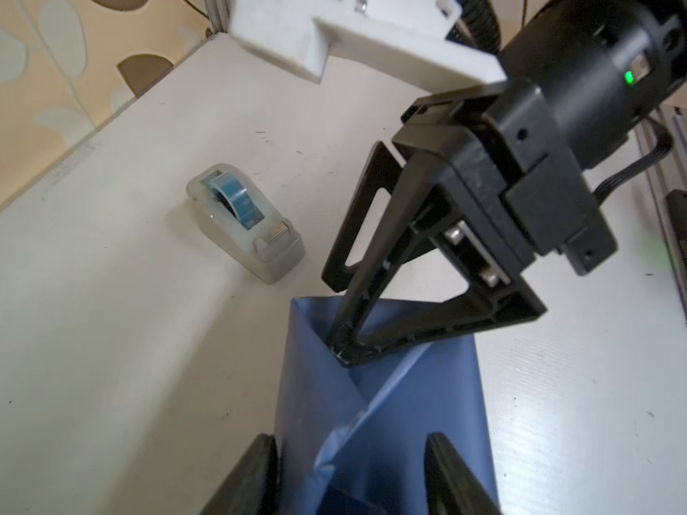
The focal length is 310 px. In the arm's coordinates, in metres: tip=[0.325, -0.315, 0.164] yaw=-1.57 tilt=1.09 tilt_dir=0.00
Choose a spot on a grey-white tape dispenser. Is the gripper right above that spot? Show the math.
Grey-white tape dispenser: pixel (247, 228)
Going straight down, the gripper lands at: (350, 482)
Offset right in the image ≈ -0.097 m
Offset up in the image ≈ 0.184 m
Image right, in the arm's axes = (cos(yaw), sin(yaw)) = (cos(-1.57), sin(-1.57)) = (0.001, -1.000)
Image up, in the arm's axes = (-sin(yaw), cos(yaw)) = (1.000, 0.001)
Move = offset right × image right + offset up × image up = -0.097 × (0.001, -1.000) + 0.184 × (1.000, 0.001) = (0.184, 0.097) m
Target = tip + move = (0.325, -0.315) + (0.184, 0.097) = (0.509, -0.218) m
Distance to move = √(0.184² + 0.097²) = 0.208 m
Lined up (within 0.02 m)? 0.208 ≥ 0.02, so no
